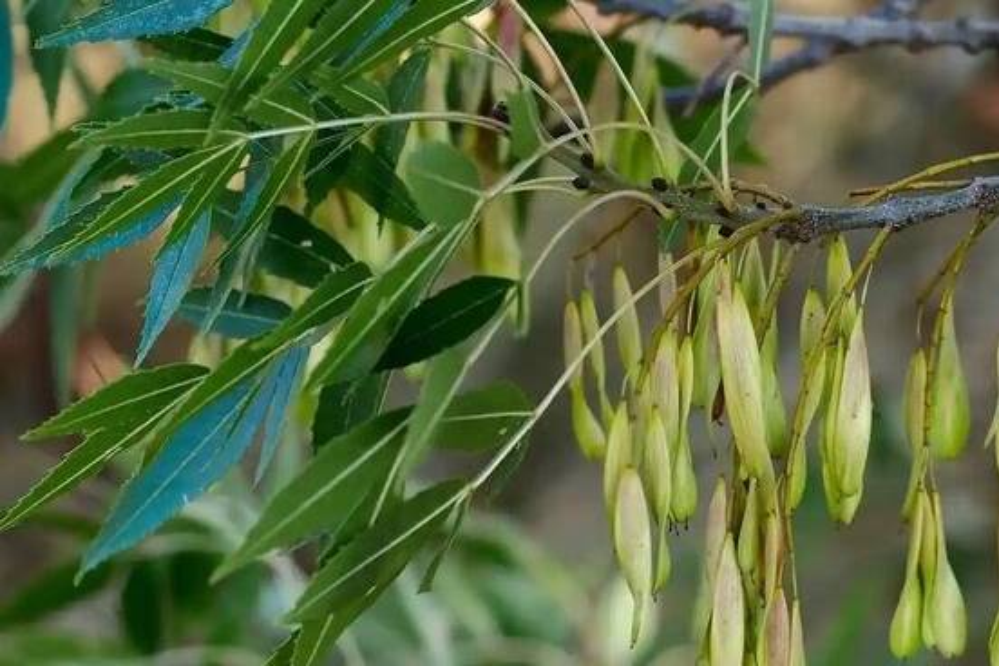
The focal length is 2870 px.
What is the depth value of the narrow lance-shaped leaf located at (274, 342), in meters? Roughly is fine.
roughly 0.49m
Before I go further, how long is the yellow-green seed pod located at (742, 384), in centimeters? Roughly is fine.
roughly 4cm
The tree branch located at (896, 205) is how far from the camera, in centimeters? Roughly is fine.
roughly 53cm
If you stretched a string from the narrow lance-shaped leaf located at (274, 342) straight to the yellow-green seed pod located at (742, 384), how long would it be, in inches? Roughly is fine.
roughly 3in
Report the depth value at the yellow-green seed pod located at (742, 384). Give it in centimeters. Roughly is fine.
roughly 51cm
